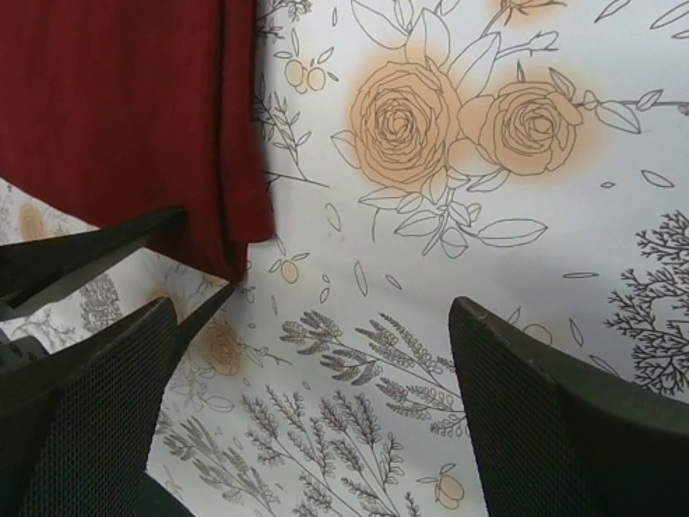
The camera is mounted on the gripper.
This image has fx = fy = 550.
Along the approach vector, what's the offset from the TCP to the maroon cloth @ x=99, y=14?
Around 13.9 cm to go.

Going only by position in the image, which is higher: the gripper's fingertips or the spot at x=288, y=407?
In the image, the gripper's fingertips appear higher than the spot at x=288, y=407.

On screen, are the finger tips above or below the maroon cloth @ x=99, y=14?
The finger tips appear below the maroon cloth @ x=99, y=14 in the picture.

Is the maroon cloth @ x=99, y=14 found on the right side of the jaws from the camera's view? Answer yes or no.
No.

